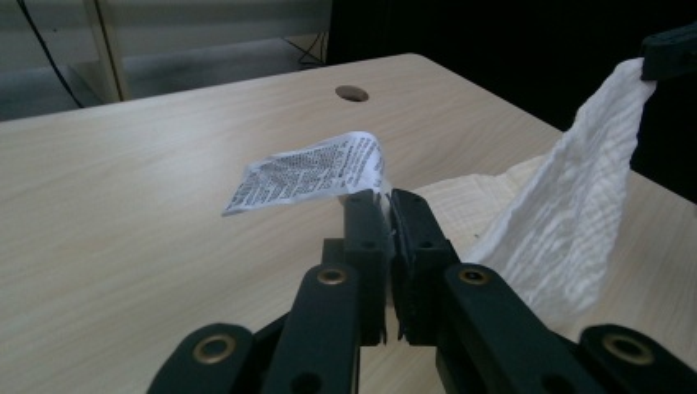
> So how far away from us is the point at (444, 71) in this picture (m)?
0.648 m.
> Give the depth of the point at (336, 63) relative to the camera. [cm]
151.8 cm.
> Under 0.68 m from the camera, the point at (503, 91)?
No.
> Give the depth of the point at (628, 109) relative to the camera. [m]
0.219 m.
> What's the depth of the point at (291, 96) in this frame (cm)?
47.4 cm.
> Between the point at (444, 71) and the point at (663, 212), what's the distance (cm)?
39.0 cm.
